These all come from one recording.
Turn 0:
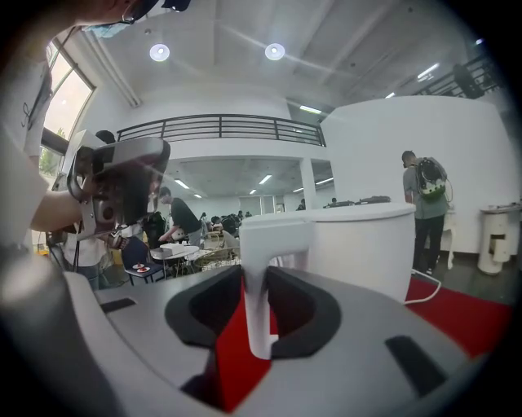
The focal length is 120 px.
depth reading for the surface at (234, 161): 10.2 ft.
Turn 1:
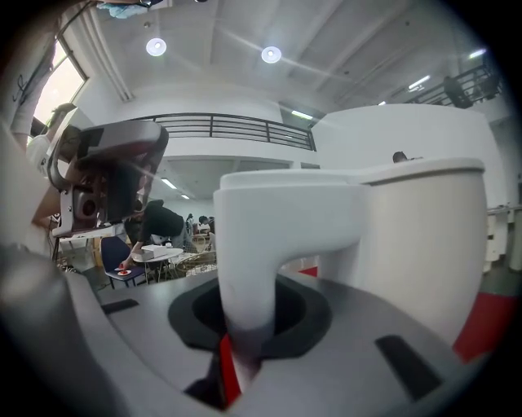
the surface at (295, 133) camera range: 10.4 ft.
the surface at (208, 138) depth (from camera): 7.8 ft.
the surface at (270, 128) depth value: 9.7 ft.
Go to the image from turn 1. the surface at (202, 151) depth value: 7.7 ft.
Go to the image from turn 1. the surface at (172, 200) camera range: 15.3 ft.
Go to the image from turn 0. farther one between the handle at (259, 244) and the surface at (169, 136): The surface at (169, 136).
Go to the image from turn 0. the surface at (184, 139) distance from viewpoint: 8.0 ft.
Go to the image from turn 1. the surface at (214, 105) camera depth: 8.3 ft.
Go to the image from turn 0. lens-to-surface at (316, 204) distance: 9.6 ft.
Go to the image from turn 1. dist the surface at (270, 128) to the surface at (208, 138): 5.3 ft.
